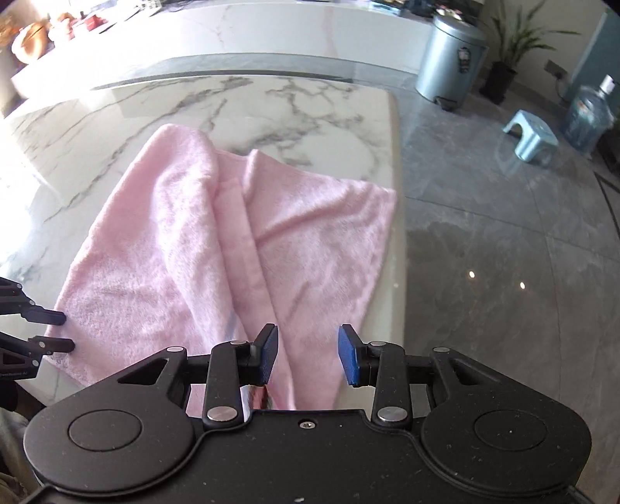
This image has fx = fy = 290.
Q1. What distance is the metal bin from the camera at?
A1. Its depth is about 819 millimetres.

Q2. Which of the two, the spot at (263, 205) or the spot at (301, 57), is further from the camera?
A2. The spot at (301, 57), by depth.

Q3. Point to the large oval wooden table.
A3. There isn't a large oval wooden table in this view.

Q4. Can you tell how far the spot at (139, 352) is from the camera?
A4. Looks like 238 millimetres.

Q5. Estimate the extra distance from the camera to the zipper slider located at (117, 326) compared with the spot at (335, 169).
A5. There isn't a zipper slider in this view.

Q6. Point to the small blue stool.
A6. (531, 136)

